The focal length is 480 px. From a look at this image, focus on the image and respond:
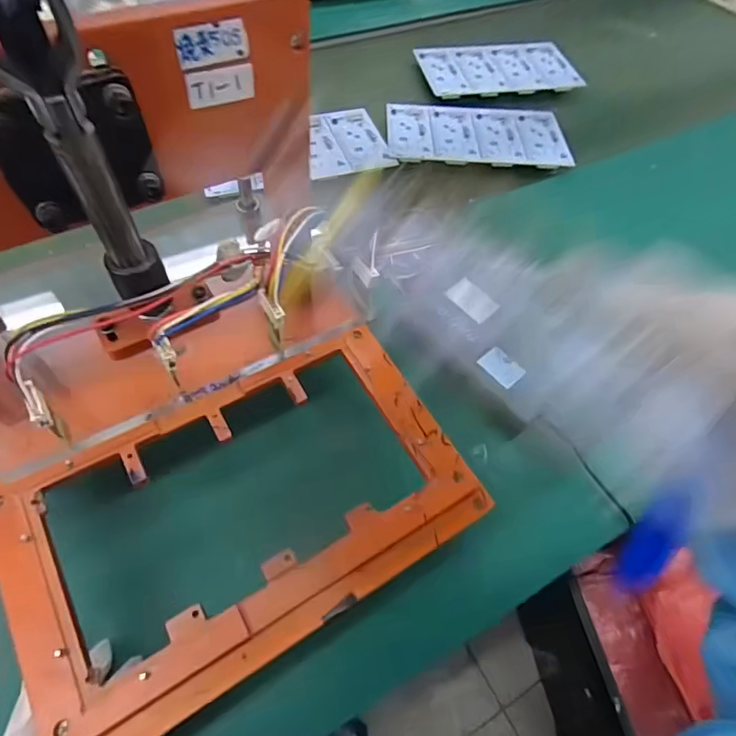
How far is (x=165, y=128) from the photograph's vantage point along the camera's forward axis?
21.1 centimetres

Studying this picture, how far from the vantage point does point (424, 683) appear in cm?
95.4

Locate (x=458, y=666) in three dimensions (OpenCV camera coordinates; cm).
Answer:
(18.2, 60.3, 97.3)

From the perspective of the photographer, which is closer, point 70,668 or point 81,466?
point 70,668

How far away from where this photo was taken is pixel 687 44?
2.746ft

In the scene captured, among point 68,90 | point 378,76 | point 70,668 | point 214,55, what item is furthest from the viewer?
point 378,76

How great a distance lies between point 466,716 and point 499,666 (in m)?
0.113

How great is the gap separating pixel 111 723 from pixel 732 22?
4.409 feet

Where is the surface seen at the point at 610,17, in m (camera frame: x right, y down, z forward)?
(0.409, -0.592, 0.814)

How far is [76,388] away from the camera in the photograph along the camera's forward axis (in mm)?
336

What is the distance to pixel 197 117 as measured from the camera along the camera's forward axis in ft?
0.713

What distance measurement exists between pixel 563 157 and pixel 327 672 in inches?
23.64

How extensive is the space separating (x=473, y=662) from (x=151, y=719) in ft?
2.965

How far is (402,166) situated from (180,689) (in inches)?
21.34

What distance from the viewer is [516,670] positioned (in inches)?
38.25

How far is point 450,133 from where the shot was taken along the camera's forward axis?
610 mm

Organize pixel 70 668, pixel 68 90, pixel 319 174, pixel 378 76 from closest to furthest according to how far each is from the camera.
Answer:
1. pixel 68 90
2. pixel 70 668
3. pixel 319 174
4. pixel 378 76

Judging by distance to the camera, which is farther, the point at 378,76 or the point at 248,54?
the point at 378,76

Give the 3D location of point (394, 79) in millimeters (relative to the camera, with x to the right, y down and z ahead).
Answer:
(37, -406, 678)

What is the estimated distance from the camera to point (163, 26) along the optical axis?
0.186 meters

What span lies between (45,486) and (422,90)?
25.78 inches

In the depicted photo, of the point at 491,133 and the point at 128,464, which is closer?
the point at 128,464

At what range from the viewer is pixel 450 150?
0.588 meters
